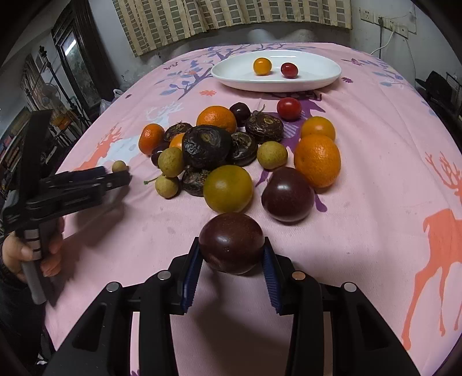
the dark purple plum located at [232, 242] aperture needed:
4 cm
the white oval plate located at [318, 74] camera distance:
26 cm
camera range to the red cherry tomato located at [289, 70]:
24 cm
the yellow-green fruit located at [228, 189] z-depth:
13 cm
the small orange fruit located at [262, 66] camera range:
27 cm
